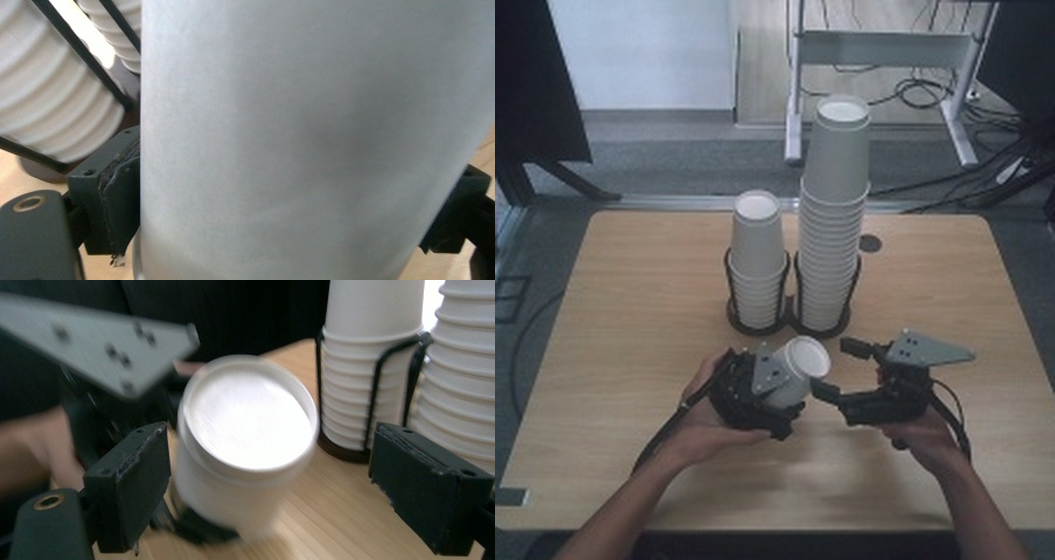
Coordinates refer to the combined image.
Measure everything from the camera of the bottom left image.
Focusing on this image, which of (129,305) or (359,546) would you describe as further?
(129,305)

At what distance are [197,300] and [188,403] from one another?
1.16 m

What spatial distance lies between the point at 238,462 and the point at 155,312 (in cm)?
115.0

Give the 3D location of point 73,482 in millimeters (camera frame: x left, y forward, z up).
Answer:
(110, 160, -40)

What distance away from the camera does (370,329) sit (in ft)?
0.68

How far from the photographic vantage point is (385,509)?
0.23 m

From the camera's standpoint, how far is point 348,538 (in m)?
0.21

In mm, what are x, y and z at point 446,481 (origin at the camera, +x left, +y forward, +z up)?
(-50, 63, -15)

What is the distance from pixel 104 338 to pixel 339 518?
0.731ft

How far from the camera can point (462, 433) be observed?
0.553ft

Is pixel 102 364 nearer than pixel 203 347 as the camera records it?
Yes

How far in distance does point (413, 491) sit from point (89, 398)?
15.1 cm

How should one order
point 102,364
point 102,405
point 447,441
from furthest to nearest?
point 447,441 > point 102,405 > point 102,364

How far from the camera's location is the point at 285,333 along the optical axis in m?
1.44

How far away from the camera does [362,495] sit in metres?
0.24

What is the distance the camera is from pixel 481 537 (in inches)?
2.36

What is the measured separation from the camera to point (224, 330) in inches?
49.80
